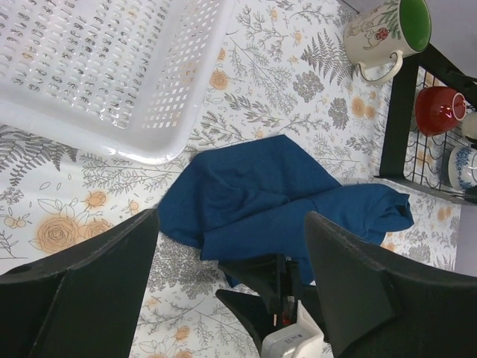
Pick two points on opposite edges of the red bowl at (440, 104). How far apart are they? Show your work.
Physical span ≈ 10.2 cm
Edge pixels: (440, 86), (440, 133)
Apparent span = 133 - 86 = 47 px
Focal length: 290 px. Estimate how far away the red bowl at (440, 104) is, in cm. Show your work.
Distance from the camera = focal length * physical span / apparent span = 290 * 10.2 / 47 = 62.9 cm
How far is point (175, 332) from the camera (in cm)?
40.4
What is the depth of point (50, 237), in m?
0.327
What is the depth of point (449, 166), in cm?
72.7
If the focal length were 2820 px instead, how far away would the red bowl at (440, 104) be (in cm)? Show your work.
Distance from the camera = focal length * physical span / apparent span = 2820 * 10.2 / 47 = 612.0 cm
